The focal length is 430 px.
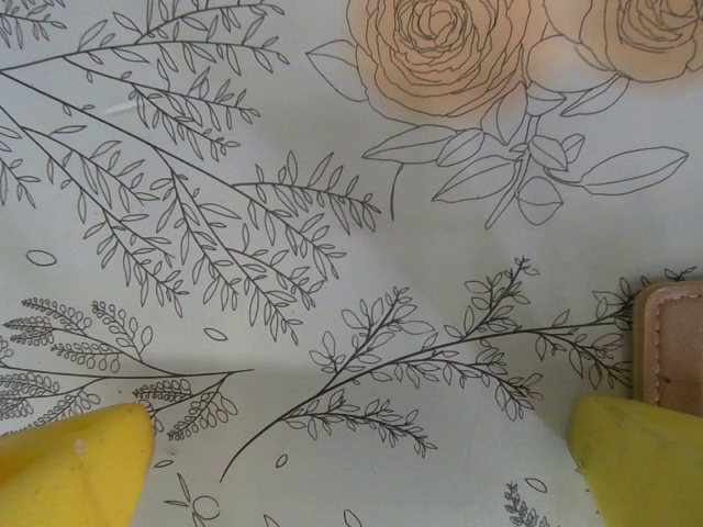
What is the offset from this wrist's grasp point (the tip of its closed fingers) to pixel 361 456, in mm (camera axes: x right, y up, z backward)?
(0, -10, -5)

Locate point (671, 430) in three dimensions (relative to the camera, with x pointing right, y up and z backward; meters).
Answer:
(0.054, -0.028, -0.072)

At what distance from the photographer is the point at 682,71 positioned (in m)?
0.083

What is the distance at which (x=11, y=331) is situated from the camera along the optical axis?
0.106 metres

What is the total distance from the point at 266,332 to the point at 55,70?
0.078 m

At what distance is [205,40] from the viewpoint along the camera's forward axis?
9.3 cm

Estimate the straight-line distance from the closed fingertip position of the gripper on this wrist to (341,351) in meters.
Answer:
0.016

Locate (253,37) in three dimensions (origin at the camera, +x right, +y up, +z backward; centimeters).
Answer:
(-2.2, 4.9, -9.2)

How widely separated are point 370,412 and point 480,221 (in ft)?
0.161

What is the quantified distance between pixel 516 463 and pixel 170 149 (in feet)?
0.345

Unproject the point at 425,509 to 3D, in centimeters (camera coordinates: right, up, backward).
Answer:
(1.6, -5.7, -9.8)

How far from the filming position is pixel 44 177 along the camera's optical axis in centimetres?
10.1

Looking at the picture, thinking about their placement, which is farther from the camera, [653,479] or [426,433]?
[426,433]

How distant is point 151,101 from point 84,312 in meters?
0.053

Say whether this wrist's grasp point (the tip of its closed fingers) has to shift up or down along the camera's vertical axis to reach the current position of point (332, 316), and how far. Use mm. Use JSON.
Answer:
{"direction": "up", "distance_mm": 23}

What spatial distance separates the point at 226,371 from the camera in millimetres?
100

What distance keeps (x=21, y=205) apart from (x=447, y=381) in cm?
10.9

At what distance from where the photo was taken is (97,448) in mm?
76

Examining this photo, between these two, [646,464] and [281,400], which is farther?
[281,400]

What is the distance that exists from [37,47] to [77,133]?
0.021m

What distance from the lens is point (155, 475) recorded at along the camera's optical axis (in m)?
0.106

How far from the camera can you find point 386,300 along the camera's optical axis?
0.310 ft

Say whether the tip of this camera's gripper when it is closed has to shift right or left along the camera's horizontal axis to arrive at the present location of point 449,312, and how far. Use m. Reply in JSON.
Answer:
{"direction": "right", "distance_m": 0.019}

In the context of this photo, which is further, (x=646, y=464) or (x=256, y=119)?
(x=256, y=119)

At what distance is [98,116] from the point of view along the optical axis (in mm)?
98
